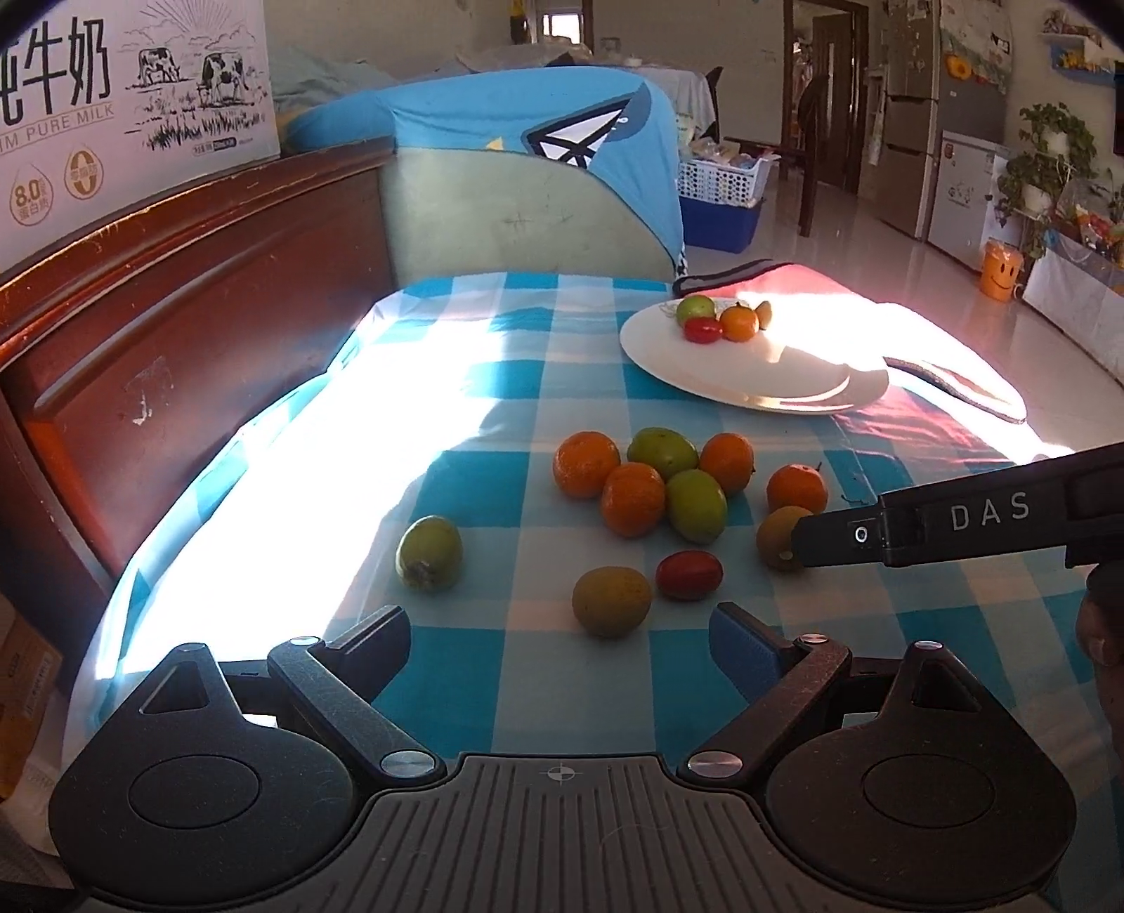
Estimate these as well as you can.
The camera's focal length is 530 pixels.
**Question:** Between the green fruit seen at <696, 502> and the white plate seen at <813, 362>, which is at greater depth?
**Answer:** white plate

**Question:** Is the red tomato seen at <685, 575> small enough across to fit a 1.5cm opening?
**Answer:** No

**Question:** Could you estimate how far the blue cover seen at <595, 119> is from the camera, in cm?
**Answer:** 42.0

